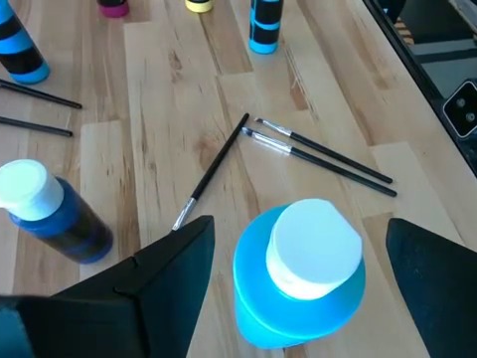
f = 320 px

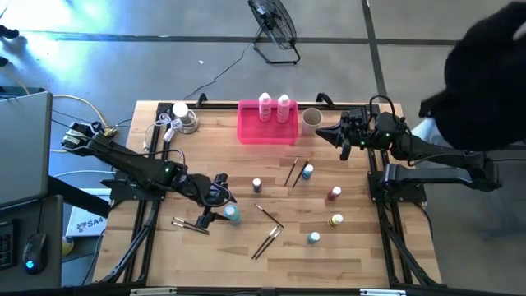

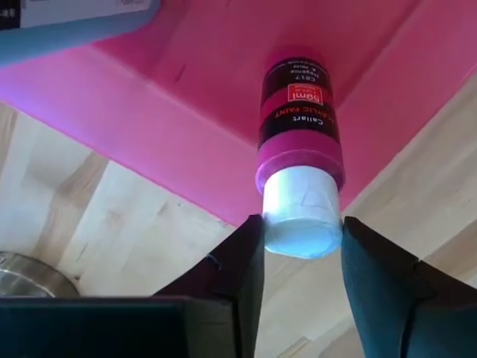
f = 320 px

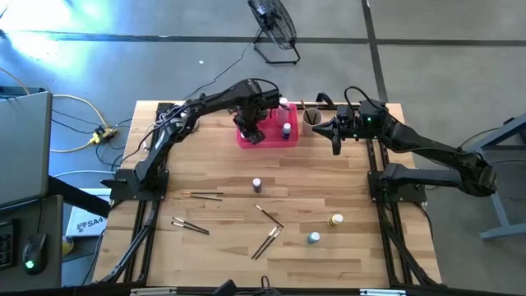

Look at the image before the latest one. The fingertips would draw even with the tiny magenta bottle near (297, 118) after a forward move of 2.3 cm.
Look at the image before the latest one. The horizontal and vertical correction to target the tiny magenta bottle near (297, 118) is 0.1 cm left and 3.7 cm up.
